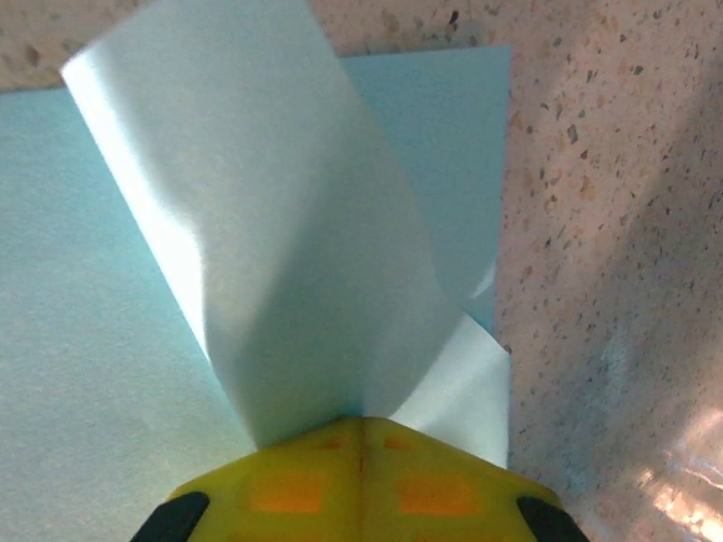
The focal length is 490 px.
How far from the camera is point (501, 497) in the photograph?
0.064 meters

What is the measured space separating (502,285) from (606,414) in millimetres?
92

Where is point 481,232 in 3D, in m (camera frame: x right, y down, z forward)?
(0.024, -0.008, 0.099)

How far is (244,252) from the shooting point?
0.067 metres

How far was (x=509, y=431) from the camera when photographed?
131mm

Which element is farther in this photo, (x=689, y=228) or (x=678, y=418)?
(x=678, y=418)

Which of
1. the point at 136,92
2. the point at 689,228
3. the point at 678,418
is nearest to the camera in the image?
the point at 136,92

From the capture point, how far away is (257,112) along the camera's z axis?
0.063m

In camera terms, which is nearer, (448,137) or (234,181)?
(234,181)

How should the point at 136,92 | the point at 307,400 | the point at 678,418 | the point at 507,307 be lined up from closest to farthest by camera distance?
the point at 136,92, the point at 307,400, the point at 507,307, the point at 678,418

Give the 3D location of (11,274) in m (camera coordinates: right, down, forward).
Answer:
(-0.039, 0.000, 0.053)

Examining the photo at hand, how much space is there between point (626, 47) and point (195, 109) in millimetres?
103

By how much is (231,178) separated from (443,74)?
0.136 feet

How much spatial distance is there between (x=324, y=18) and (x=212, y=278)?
0.127 ft

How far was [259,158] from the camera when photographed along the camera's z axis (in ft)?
0.212

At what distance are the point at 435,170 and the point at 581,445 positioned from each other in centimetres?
12.4

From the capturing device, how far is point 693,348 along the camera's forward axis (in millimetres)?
206

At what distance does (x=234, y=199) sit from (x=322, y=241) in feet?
0.052

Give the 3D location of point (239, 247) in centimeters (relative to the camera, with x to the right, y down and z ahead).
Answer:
(-1.7, -0.3, 6.6)

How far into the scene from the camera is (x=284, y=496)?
6.5 centimetres

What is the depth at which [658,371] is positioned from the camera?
0.188m

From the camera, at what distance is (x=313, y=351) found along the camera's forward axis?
0.080 metres
